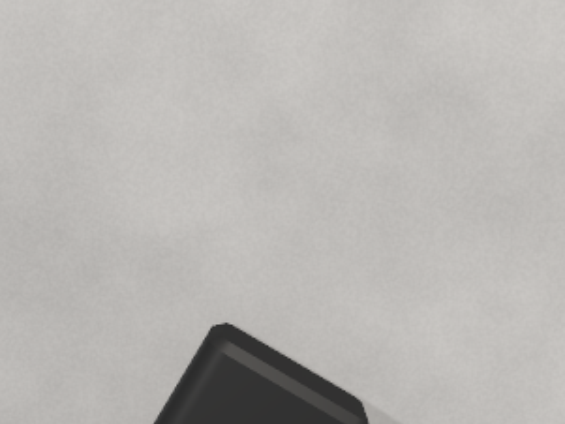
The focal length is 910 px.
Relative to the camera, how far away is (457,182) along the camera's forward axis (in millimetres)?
189

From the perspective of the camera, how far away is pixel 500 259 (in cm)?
19.1

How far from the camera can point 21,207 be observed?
0.188 m

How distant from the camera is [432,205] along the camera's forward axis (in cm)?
18.9

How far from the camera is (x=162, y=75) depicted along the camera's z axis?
0.610ft

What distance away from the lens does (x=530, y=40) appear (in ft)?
0.613
